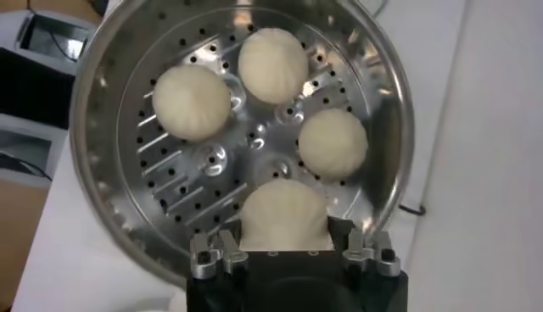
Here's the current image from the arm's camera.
How much distance separates the camera from point <445, 290>, in metres? Answer in JSON. -> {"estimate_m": 0.481}
Depth to the perforated tray at pixel <169, 182>, please. I need it in metres. Answer in JSON. -> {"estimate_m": 0.298}
How much more distant than point <271, 158> is point <14, 281>, in metres? Answer in JSON. -> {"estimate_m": 0.735}
